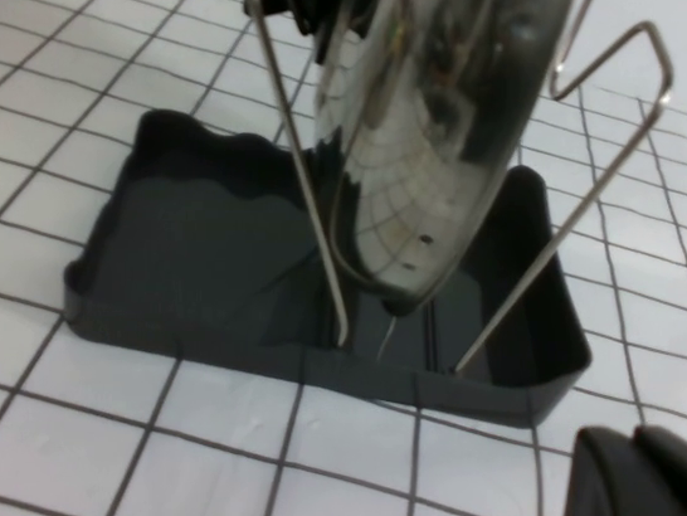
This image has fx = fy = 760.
Query: Do you think point column 101, row 426 or the lid near column 439, row 122 is closer to the camera?
Result: The lid near column 439, row 122
Query: Pick the farther one: point column 55, row 371 or point column 561, row 423.
Result: Point column 561, row 423
Query: What's the range from the camera to point column 208, row 427?
Result: 27.5 cm
Query: Which is more close to camera, point column 258, row 486 or point column 560, row 407?
Result: Point column 258, row 486
Query: Does point column 405, row 169 fall at a range of less than 34 cm from the camera?
Result: Yes
